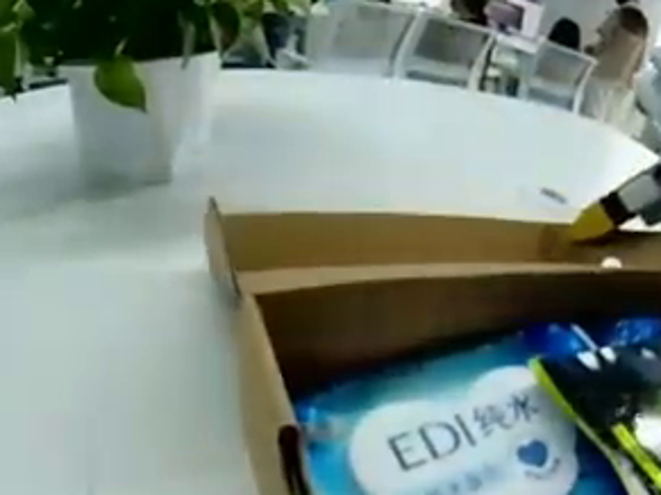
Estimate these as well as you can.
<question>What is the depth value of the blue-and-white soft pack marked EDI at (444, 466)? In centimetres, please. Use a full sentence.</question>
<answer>The camera sees the blue-and-white soft pack marked EDI at (444, 466) at a depth of 17.7 cm.</answer>
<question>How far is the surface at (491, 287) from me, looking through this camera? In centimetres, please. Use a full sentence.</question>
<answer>From where the picture was taken, the surface at (491, 287) is about 21.5 cm away.</answer>
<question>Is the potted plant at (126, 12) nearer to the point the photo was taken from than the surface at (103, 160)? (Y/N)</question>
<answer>Y</answer>
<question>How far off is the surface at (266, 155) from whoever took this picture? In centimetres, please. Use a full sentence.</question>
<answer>In this image, the depth of the surface at (266, 155) is roughly 53.2 cm.</answer>
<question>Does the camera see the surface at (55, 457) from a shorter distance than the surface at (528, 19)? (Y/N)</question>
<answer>Y</answer>
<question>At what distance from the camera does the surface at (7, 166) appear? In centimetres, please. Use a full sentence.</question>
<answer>The range from the camera to the surface at (7, 166) is 48.4 cm.</answer>
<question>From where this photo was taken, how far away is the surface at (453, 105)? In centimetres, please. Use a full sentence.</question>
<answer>The surface at (453, 105) appears at a camera distance of 86.1 cm.</answer>
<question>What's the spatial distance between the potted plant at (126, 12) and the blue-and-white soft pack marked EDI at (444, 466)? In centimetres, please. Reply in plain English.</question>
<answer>Straight-line distance, the potted plant at (126, 12) to the blue-and-white soft pack marked EDI at (444, 466): 38.9 cm.</answer>
